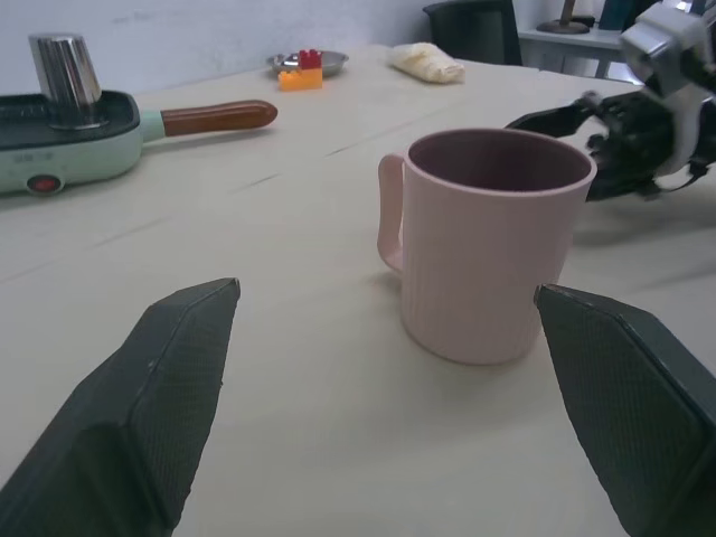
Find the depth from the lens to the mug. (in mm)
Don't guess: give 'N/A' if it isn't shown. 181 mm
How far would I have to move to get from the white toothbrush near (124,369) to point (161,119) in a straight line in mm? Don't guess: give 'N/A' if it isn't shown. N/A
